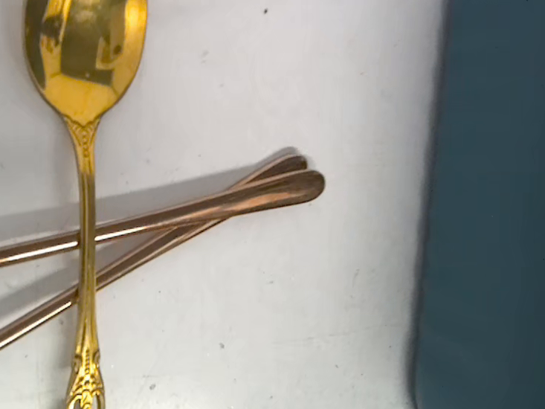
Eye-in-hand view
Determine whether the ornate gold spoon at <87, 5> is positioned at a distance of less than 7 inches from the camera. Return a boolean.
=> True
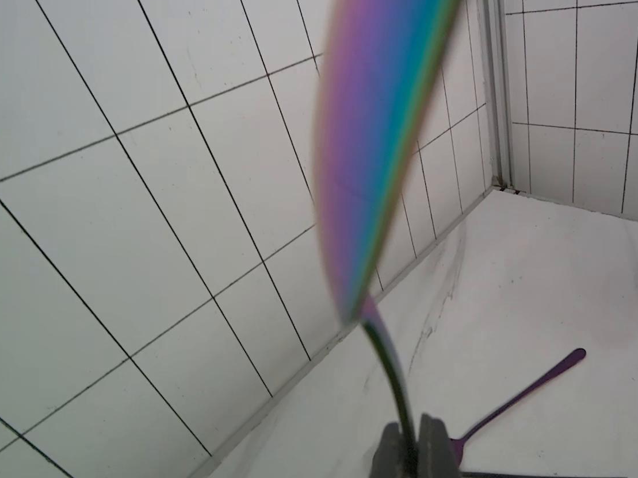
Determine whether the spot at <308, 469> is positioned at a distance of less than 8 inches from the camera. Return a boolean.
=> False
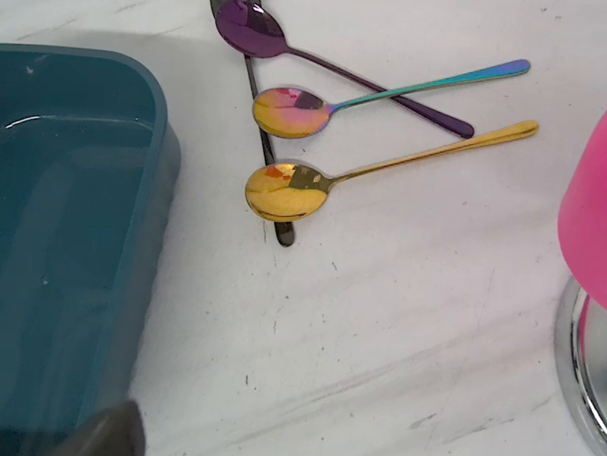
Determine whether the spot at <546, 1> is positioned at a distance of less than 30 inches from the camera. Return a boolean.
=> True
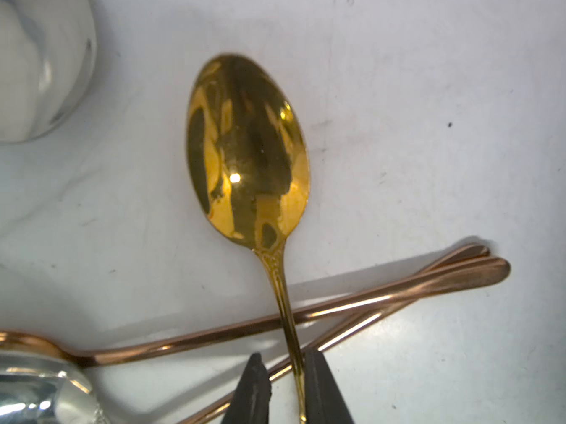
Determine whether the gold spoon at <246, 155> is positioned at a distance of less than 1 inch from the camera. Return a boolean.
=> False
